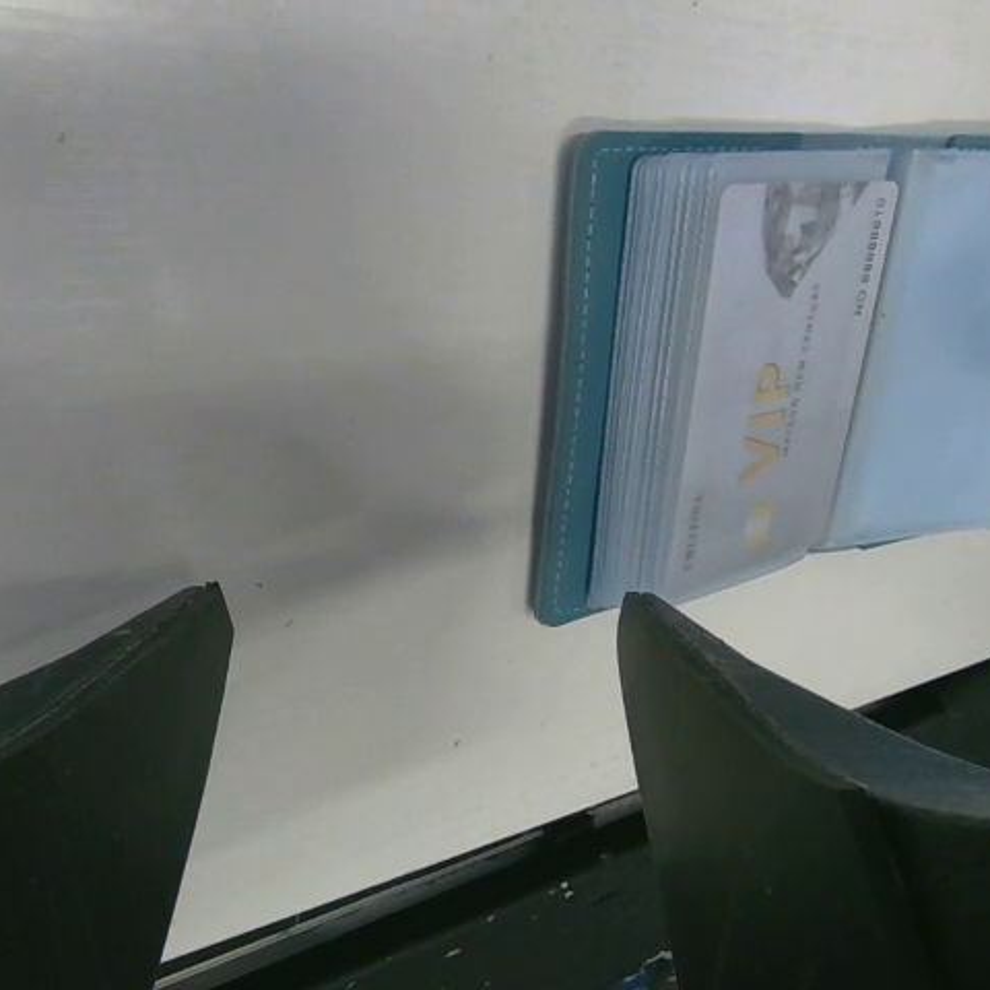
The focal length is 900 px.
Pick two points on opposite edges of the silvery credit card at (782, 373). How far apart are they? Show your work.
True size ~ 8.7 cm
Opposite edges: (753, 576), (811, 182)
Apparent size = sqrt((811 - 753)**2 + (576 - 182)**2) = 398 px
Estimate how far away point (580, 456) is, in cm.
18.5
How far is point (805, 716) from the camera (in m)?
0.090
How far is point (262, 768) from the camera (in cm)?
18.7
